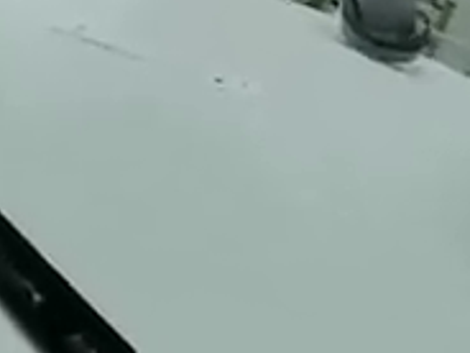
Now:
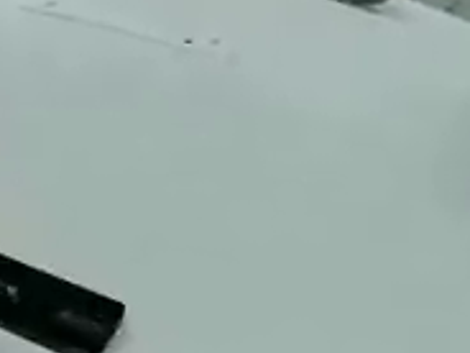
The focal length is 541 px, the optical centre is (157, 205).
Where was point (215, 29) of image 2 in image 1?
[245, 71]
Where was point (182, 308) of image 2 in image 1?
[196, 346]
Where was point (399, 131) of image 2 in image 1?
[418, 191]
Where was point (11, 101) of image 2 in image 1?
[38, 118]
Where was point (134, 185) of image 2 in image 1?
[156, 217]
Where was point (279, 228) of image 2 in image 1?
[296, 276]
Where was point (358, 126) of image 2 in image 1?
[379, 182]
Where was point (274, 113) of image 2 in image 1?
[298, 161]
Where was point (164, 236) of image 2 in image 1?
[183, 272]
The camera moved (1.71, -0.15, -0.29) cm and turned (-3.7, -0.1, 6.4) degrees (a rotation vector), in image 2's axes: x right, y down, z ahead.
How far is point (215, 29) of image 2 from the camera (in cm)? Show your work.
Same point in image 1: (245, 71)
Lens distortion: too large to triangulate
Depth by eye ≈ 67.1 cm
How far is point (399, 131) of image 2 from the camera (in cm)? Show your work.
Same point in image 1: (418, 191)
Lens distortion: too large to triangulate
Depth by eye ≈ 52.5 cm
